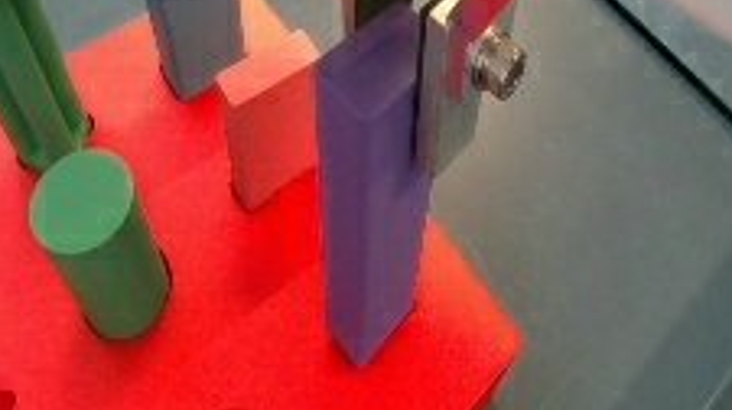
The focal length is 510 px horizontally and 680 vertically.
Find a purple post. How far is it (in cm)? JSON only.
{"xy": [372, 196], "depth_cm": 14.3}
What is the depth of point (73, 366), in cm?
19.4
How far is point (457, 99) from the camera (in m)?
0.121
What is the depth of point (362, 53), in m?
0.133
